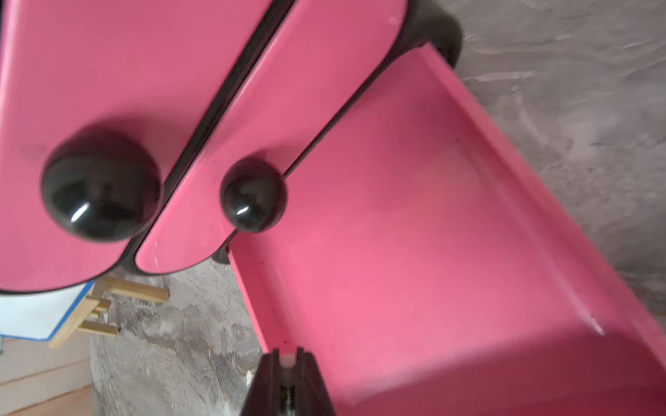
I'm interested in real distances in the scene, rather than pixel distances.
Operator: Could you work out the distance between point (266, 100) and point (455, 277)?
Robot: Estimated: 4.9 inches.
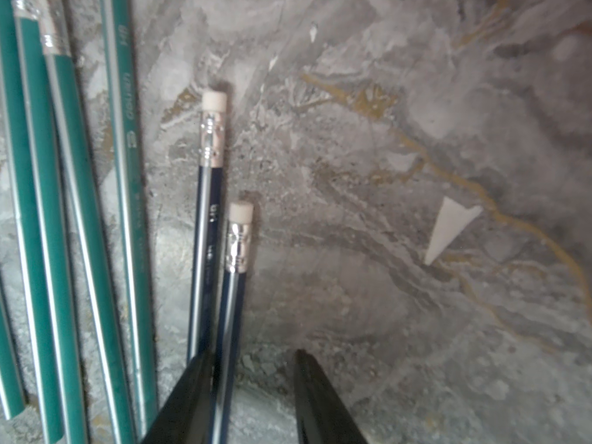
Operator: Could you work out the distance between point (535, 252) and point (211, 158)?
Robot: Estimated: 3.6 inches.
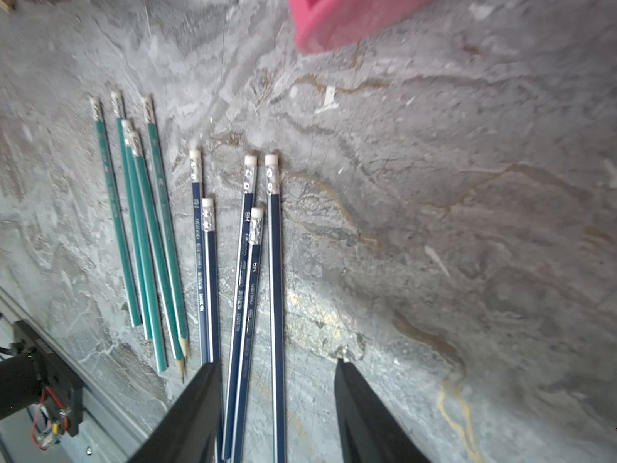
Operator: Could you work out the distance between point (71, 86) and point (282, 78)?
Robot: Estimated: 9.6 inches.
